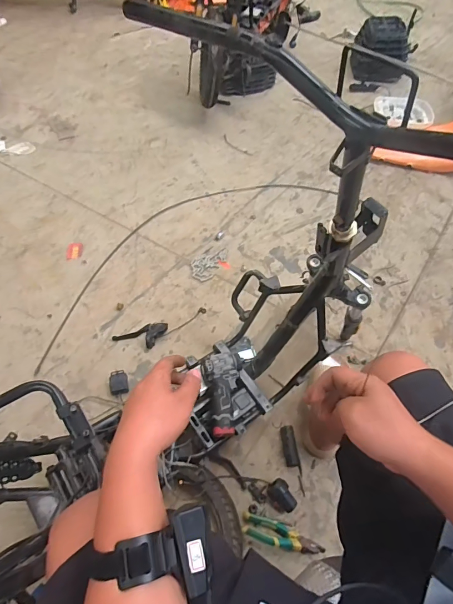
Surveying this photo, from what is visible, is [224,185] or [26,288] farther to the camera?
[224,185]

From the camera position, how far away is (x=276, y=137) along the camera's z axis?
1867 millimetres

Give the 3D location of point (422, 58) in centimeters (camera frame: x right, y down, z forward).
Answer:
(109.9, -136.6, 205.4)

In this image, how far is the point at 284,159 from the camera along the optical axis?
1.715 metres

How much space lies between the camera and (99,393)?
1019 mm

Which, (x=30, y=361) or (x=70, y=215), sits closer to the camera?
(x=30, y=361)

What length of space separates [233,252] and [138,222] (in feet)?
1.262

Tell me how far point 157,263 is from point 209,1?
3.871 ft

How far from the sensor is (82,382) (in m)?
1.020

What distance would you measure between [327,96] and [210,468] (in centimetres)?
83.2

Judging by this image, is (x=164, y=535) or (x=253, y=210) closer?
(x=164, y=535)

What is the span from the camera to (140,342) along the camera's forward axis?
1128 mm

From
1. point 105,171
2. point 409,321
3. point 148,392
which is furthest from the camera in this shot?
point 105,171

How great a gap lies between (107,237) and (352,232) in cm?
100.0

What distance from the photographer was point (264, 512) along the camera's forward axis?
2.893 ft

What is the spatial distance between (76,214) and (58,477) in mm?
975

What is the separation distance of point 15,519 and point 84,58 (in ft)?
7.153

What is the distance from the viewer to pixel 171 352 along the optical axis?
1.109 metres

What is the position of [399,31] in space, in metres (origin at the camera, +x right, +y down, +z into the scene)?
(0.870, -1.358, 1.845)

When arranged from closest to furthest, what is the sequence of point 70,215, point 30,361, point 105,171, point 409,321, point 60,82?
point 30,361, point 409,321, point 70,215, point 105,171, point 60,82

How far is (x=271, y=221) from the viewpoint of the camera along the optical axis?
142.8cm

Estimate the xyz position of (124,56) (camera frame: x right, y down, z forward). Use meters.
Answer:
(-0.633, -1.525, 2.278)

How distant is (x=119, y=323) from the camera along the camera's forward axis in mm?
1155
